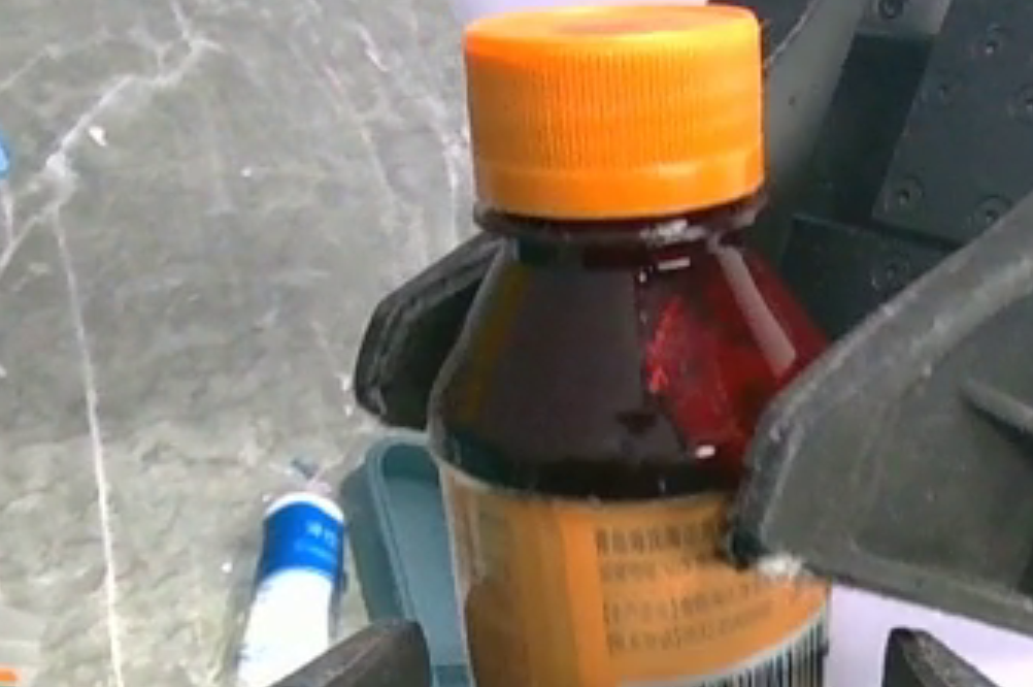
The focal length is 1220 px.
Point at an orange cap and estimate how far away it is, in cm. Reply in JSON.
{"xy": [610, 112], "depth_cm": 10.5}
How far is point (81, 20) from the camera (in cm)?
54.5
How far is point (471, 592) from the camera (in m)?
0.127
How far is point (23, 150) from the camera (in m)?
0.487
